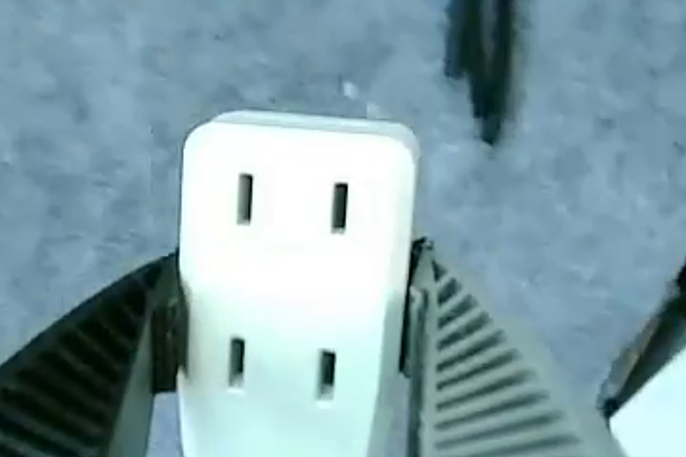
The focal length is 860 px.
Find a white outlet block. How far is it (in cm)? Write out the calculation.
Position in the image: (297, 182)
Endpoints: (190, 308), (401, 324)
Apparent size = √((401 - 190)² + (324 - 308)²) = 212 px
True size ≈ 3.0 cm
Distance = focal length × true size / apparent size = 860 × 3.0 / 212 = 12.2 cm
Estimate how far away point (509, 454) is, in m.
0.088
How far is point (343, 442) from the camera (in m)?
0.124
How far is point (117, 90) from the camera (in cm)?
20.9
